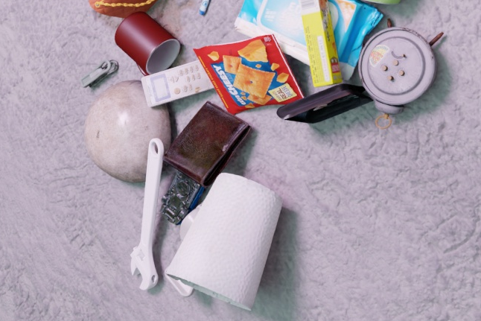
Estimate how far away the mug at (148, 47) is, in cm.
113.9
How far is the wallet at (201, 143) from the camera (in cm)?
106.2
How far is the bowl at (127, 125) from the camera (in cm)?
114.6
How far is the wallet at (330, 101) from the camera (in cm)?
96.0
